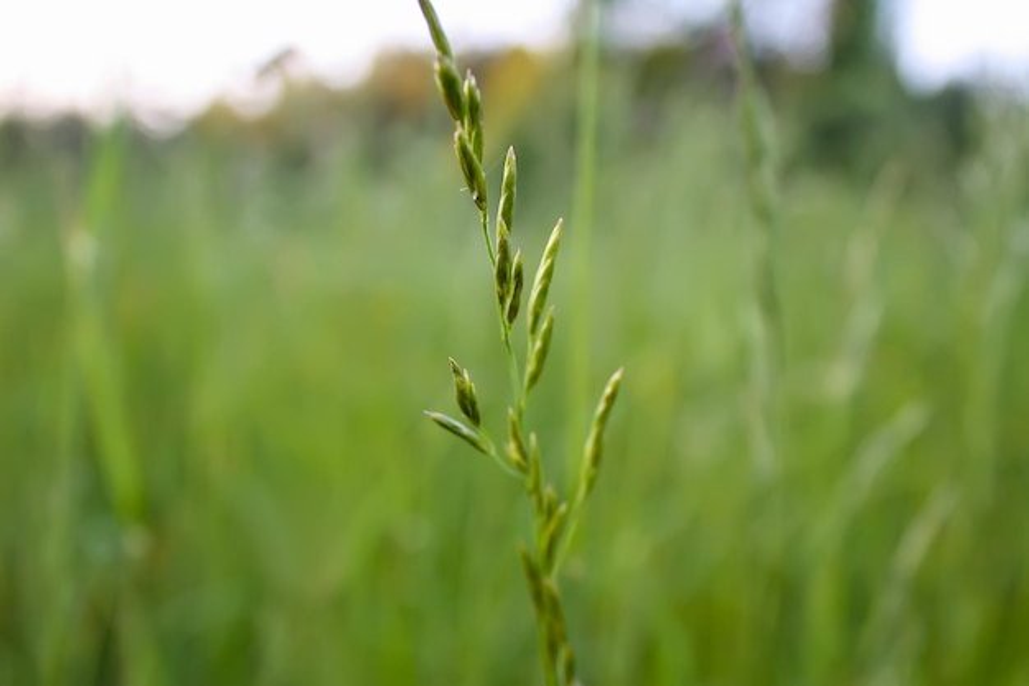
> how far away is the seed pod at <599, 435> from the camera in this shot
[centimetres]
15.3
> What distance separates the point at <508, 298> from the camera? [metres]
0.140
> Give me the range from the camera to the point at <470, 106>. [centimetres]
13.9
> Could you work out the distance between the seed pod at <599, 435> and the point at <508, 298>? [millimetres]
20
